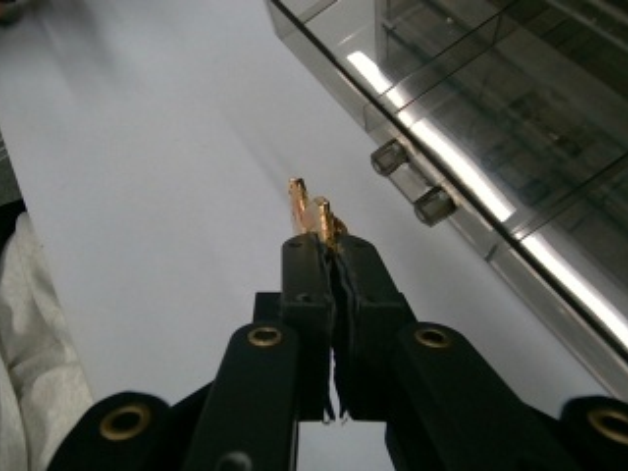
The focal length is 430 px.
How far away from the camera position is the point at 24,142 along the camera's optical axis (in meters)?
0.32

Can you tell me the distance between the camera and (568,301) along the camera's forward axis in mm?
211

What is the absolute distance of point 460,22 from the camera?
19.7 centimetres

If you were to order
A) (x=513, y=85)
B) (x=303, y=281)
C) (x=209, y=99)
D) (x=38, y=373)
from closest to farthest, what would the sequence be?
(x=303, y=281), (x=513, y=85), (x=209, y=99), (x=38, y=373)

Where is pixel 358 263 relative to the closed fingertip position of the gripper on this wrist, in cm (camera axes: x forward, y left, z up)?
(-2.4, -0.9, 0.1)

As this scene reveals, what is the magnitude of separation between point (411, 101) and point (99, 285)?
22.6 centimetres

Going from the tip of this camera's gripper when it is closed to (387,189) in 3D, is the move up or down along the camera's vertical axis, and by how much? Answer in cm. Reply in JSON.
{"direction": "up", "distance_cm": 3.3}

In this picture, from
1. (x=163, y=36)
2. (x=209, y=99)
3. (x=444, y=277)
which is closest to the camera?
(x=444, y=277)

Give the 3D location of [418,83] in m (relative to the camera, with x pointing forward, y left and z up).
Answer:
(0.253, -0.061, 0.089)

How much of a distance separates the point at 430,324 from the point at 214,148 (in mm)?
236

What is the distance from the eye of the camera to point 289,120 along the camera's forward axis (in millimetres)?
279

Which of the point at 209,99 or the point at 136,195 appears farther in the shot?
the point at 209,99

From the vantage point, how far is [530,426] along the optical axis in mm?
53

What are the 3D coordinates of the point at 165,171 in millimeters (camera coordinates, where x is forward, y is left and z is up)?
(282, 100, 43)

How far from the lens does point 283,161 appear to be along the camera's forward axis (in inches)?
10.56

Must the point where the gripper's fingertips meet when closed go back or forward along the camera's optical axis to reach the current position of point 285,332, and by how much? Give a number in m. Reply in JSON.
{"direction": "back", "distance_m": 0.042}

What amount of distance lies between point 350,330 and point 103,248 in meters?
0.24

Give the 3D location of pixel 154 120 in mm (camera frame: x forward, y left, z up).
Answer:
(301, 116, 83)

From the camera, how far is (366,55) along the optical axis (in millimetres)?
288

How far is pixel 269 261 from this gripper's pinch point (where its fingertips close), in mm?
134

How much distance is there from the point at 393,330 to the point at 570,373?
16.6 centimetres

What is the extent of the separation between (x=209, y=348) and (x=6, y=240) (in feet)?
1.07

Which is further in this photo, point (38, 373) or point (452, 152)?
point (38, 373)

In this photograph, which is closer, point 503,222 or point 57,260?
point 503,222

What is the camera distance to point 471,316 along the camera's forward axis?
21.5 cm

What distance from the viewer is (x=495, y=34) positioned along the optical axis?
188mm
